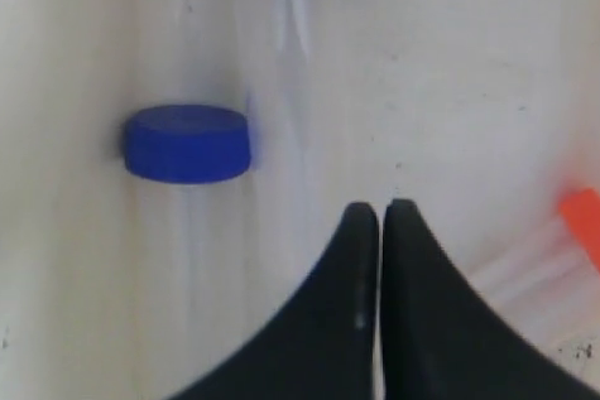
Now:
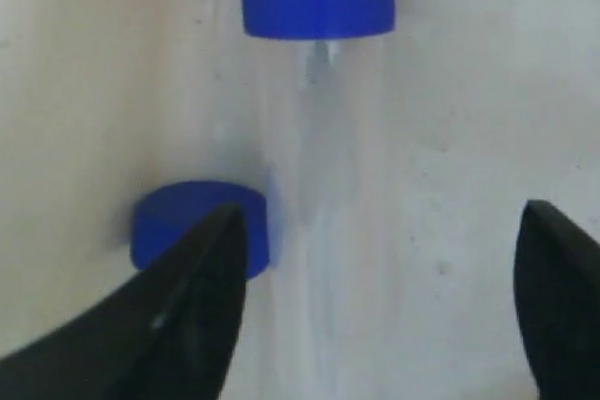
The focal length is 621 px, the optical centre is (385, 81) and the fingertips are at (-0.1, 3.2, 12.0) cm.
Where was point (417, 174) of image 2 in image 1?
[374, 80]
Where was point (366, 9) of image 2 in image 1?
out of view
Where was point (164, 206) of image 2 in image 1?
[151, 122]
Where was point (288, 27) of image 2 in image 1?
out of view
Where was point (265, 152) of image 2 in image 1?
[242, 64]
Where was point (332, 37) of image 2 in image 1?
out of view
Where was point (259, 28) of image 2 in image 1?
out of view
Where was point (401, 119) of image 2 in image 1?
[357, 30]
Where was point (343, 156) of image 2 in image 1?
[310, 65]
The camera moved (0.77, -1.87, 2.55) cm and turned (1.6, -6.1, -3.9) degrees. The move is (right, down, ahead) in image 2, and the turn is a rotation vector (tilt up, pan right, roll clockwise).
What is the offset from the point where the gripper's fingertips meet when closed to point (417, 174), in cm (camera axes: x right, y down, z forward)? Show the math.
Same point in image 1: (374, 80)
Lens distortion: small
With the camera's turn undone = (374, 80) rotated by (-1.6, 6.1, 3.9) degrees = (440, 99)
Shift in y = 99 - 174 = -75 px
Pixels from centre = 99 - 81 = 18 px
Depth = (focal length × move down - pixels from centre × move ahead) / shift = (621 × (-1.87) - 18 × 2.55) / (-75) = (-1161.27 - 45.9) / (-75) = -1207.17 / (-75) = 16.1 cm
Right of the camera = (x - centre x) × depth / focal length = (417 - 385) × 16.1 / 621 = 0.8 cm
Down from the camera = (y - centre y) × depth / focal length = (174 - 81) × 16.1 / 621 = 2.4 cm
From the fingertips = (right, down, depth) - fingertips = (0.8, 2.4, 16.1) - (-0.1, 3.2, 12.0) = (0.9, -0.8, 4.1) cm
Would the fingertips close on that exact spot? no
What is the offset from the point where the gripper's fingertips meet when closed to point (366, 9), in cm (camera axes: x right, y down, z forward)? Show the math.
Same point in image 1: out of view, so can't triangulate
Depth ≈ 12.6 cm
Right of the camera = (x - centre x) × depth / focal length = (366 - 385) × 12.6 / 621 = -0.4 cm
Down from the camera = (y - centre y) × depth / focal length = (9 - 81) × 12.6 / 621 = -1.5 cm
From the fingertips = (right, down, depth) - fingertips = (-0.4, -1.5, 12.6) - (-0.1, 3.2, 12.0) = (-0.3, -4.7, 0.6) cm
Would the fingertips close on that exact spot? no
